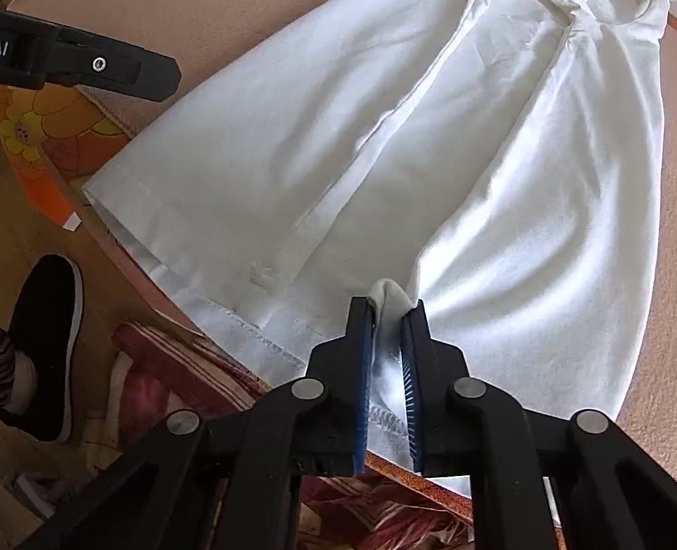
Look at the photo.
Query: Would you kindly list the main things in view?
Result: White garment, black gripper, dark shoe, striped red fabric
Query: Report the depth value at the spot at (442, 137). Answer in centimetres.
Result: 16.4 cm
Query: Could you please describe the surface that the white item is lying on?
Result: A pinkish-tan padded-looking surface
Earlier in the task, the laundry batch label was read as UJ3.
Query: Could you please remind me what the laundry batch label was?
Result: UJ3
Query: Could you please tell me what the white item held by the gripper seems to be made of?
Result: Woven fabric
